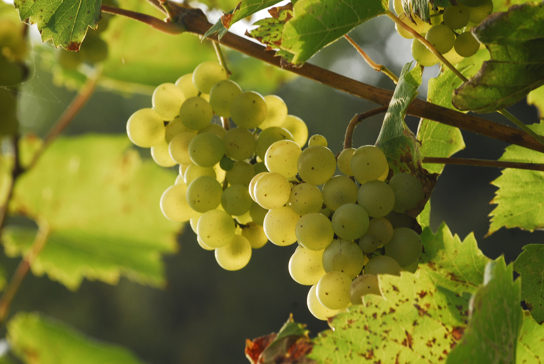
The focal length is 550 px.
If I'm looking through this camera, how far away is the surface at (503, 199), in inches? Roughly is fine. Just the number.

10

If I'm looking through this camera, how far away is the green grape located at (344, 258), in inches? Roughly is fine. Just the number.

8

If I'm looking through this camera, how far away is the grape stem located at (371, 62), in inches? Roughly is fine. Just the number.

9

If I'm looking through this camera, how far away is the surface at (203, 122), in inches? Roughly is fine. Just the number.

10

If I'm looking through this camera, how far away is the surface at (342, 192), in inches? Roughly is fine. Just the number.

8

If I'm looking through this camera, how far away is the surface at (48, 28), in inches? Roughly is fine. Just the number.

9

